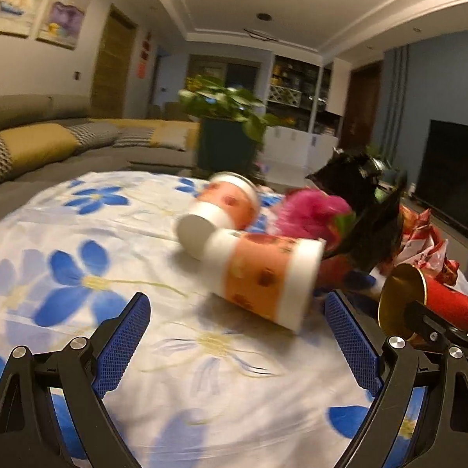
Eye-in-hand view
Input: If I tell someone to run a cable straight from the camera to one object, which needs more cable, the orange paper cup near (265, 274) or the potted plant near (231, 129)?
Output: the potted plant
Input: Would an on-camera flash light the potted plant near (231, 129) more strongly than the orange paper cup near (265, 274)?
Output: no
